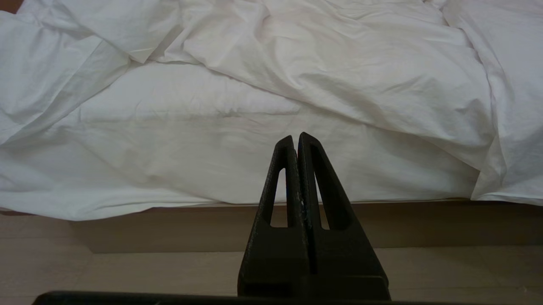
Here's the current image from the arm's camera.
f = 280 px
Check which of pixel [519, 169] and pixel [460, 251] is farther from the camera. Pixel [460, 251], I'd say.
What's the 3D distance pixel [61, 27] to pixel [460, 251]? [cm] Roughly 113.1cm in a straight line.
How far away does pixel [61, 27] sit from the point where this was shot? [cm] Depth: 49.2cm.
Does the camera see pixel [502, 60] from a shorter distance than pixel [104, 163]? yep
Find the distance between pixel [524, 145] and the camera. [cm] Depth: 41.5cm.
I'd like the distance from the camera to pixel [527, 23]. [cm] Somewhere near 46.8cm.
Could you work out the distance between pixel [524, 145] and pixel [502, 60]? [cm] About 14.2cm, straight-line.
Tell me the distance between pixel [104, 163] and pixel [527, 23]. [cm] roughly 82.2cm
